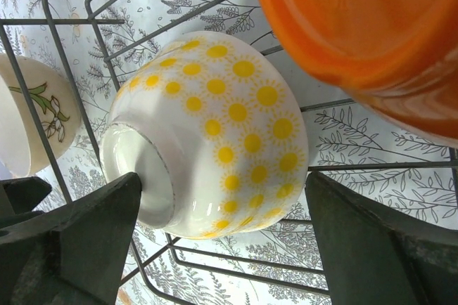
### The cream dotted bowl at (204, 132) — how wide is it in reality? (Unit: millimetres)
I'd put it at 83 mm.

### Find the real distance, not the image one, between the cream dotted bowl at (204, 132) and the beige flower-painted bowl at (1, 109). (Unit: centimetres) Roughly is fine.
About 25 cm, straight-line.

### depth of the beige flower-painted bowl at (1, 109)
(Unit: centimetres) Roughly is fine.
Roughly 28 cm from the viewpoint.

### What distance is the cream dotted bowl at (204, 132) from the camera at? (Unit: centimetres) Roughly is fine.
Roughly 12 cm.

